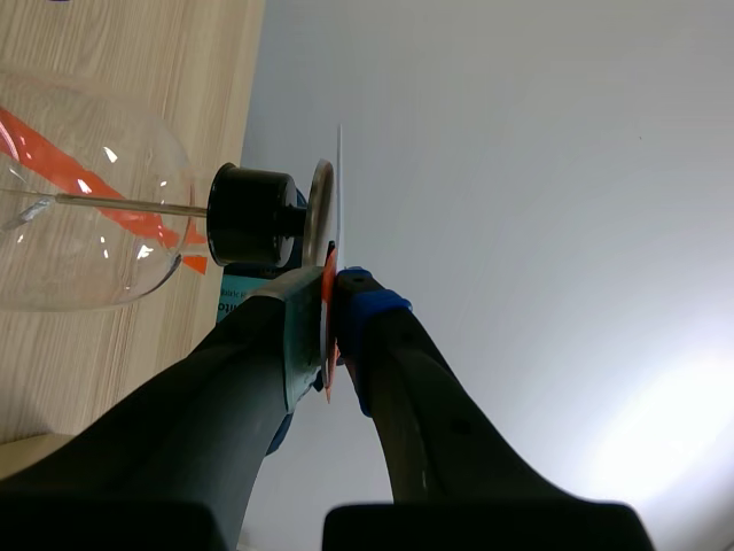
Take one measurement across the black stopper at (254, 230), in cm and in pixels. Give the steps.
Actual size ≈ 3.5 cm
Opposite edges: (251, 263), (260, 171)
Apparent size = √((260 - 251)² + (263 - 171)²) = 92 px
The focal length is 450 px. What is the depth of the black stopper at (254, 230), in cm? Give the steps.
Distance = focal length · actual size / apparent size = 450 · 3.5 / 92 = 17.1 cm
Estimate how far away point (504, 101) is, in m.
0.88
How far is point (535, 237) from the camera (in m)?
1.03
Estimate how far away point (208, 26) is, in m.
0.45
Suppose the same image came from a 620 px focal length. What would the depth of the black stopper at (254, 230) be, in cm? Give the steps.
Distance = focal length · actual size / apparent size = 620 · 3.5 / 92 = 23.6 cm
